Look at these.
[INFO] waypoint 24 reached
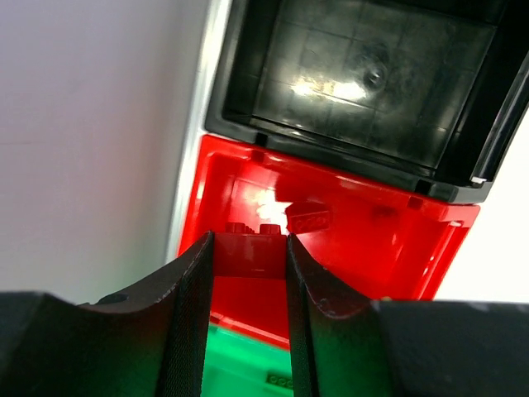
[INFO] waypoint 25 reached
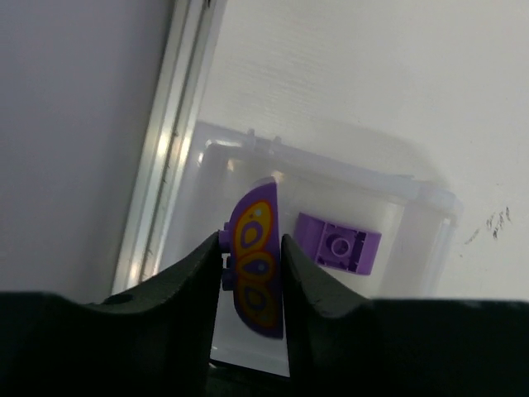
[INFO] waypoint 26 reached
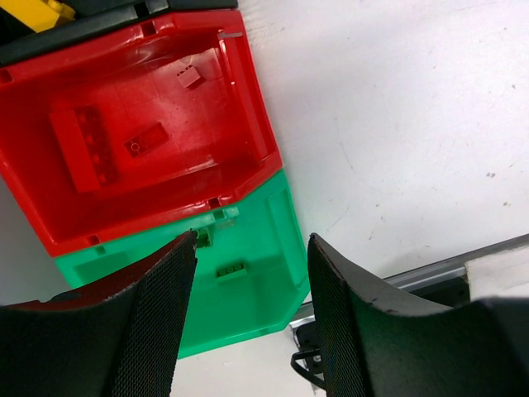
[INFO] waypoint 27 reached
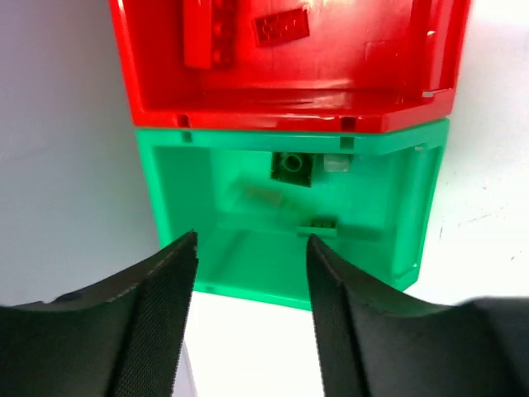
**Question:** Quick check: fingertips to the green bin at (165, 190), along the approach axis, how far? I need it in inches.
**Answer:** The green bin at (165, 190) is 2.3 inches ahead.

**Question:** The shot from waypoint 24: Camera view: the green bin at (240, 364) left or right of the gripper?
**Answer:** The green bin at (240, 364)? left.

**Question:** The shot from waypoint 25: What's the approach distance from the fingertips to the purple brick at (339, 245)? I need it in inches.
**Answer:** Around 1.6 inches to go.

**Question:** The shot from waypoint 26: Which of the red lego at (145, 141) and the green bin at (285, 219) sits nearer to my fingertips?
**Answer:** The green bin is closer.

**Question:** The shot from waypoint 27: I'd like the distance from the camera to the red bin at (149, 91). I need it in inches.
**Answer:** The depth is 7.3 inches.

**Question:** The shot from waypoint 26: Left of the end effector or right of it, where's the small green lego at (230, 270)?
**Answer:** It's left for the small green lego at (230, 270).

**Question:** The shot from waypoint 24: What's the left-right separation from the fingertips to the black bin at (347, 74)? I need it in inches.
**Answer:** I'd say 2.5 inches to the right.

